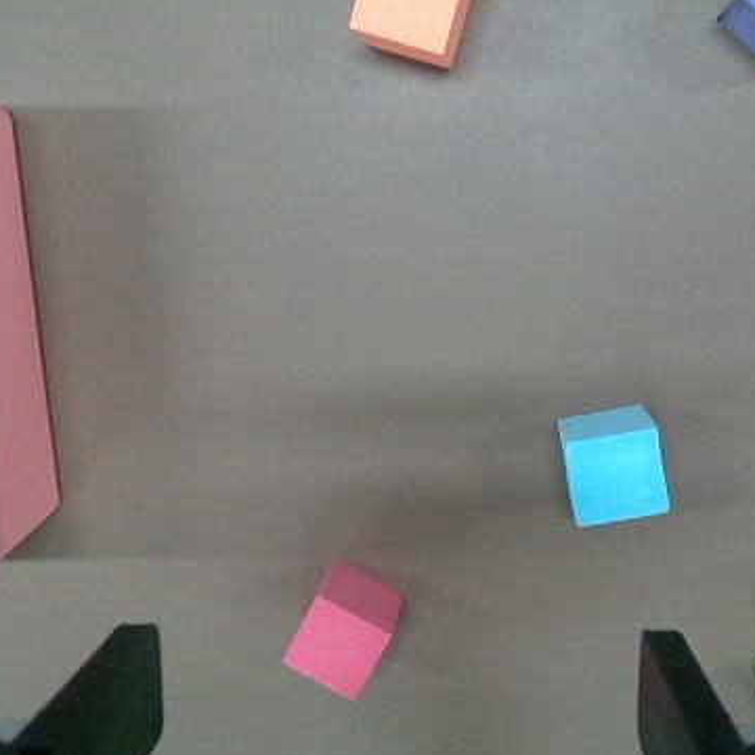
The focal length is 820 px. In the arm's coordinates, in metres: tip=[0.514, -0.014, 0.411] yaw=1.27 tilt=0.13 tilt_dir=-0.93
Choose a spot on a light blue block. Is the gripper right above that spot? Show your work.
Light blue block: pixel (613, 456)
Going straight down, the gripper lands at: (488, 312)
Offset right in the image ≈ 0.083 m
Offset up in the image ≈ -0.085 m
Image right, in the arm's axes = (cos(yaw), sin(yaw)) = (cos(1.27), sin(1.27)) = (0.296, 0.955)
Image up, in the arm's axes = (-sin(yaw), cos(yaw)) = (-0.955, 0.296)
Move = offset right · image right + offset up · image up = 0.083 · (0.296, 0.955) + (-0.085) · (-0.955, 0.296) = (0.106, 0.054) m
Goal = tip + move = (0.514, -0.014) + (0.106, 0.054) = (0.620, 0.040) m
Length of the move = √(0.106² + 0.054²) = 0.119 m
Lined up (within 0.02 m)? 0.119 ≥ 0.02, so no
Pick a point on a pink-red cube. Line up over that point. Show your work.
Pink-red cube: pixel (344, 636)
Going straight down, the gripper lands at: (488, 312)
Offset right in the image ≈ -0.098 m
Offset up in the image ≈ -0.216 m
Image right, in the arm's axes = (cos(yaw), sin(yaw)) = (cos(1.27), sin(1.27)) = (0.296, 0.955)
Image up, in the arm's axes = (-sin(yaw), cos(yaw)) = (-0.955, 0.296)
Move = offset right · image right + offset up · image up = -0.098 · (0.296, 0.955) + (-0.216) · (-0.955, 0.296) = (0.177, -0.158) m
Goal = tip + move = (0.514, -0.014) + (0.177, -0.158) = (0.691, -0.172) m
Length of the move = √(0.177² + (-0.158)²) = 0.237 m
Lined up to begin with (within 0.02 m)? 0.237 ≥ 0.02, so no
